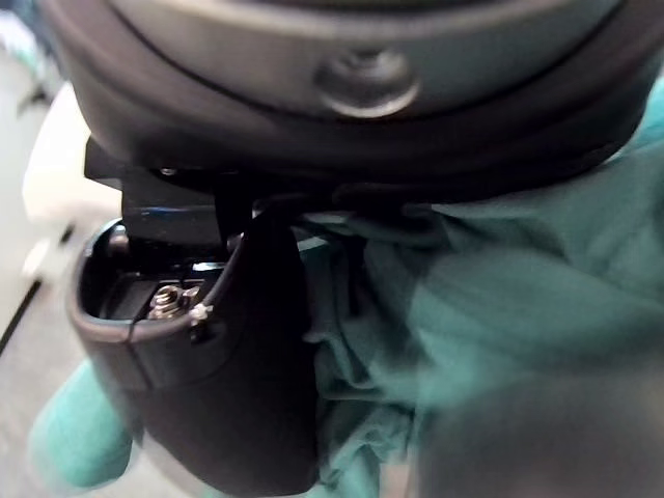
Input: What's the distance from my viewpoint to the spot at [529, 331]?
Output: 7 cm.
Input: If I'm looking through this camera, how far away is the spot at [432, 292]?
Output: 7 cm.
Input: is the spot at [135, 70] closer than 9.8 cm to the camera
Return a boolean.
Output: True
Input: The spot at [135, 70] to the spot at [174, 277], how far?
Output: 4 cm.
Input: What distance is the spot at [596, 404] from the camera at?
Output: 7 cm.
